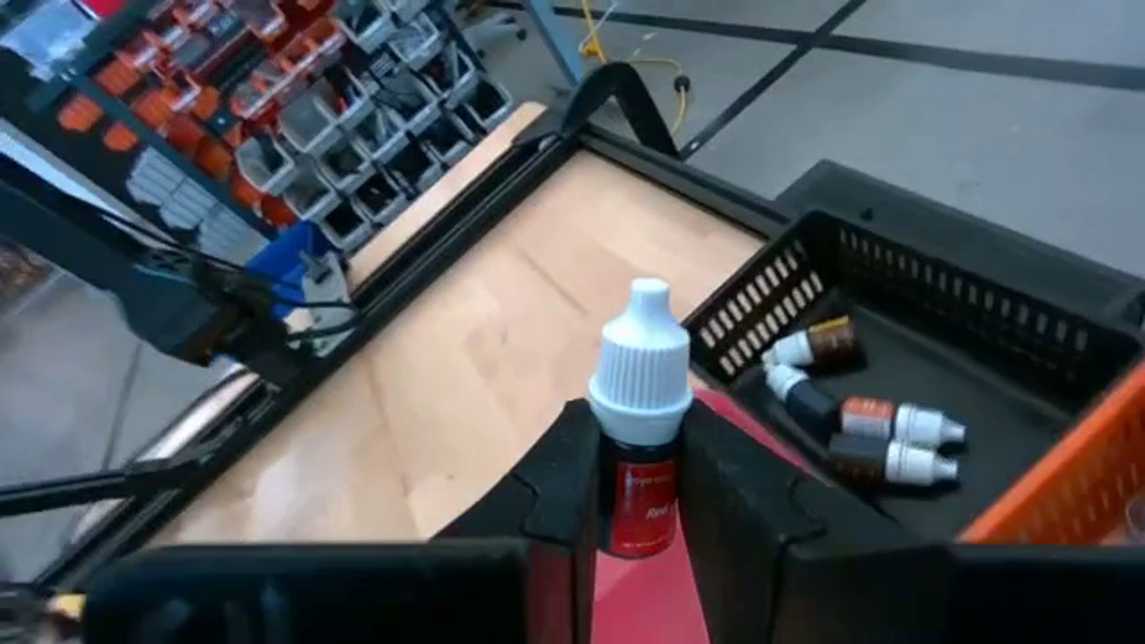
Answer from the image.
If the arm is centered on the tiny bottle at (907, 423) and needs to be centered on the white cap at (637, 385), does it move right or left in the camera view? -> Left.
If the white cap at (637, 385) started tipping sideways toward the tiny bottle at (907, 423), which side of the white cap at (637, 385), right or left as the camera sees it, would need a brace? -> Right.
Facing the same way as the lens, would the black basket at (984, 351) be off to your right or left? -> Right.
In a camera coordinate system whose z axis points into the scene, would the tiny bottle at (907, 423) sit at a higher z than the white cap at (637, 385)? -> Yes.
